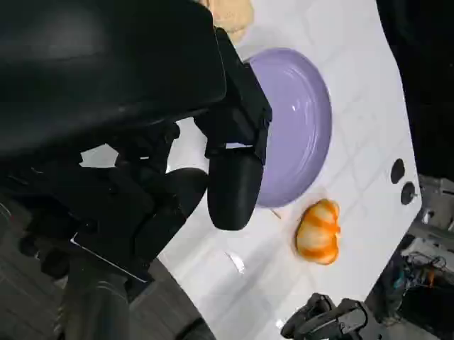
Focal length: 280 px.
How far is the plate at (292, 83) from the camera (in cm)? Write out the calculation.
True span: about 19.3 cm
Edges: (287, 49), (297, 197)
Span in the image = sqrt((297 - 287)^2 + (197 - 49)^2) = 148 px
Distance from the camera = focal length * true span / span in the image = 280 * 19.3 / 148 = 36.5 cm
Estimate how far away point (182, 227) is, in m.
0.319
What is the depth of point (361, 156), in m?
0.512
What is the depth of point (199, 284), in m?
0.346
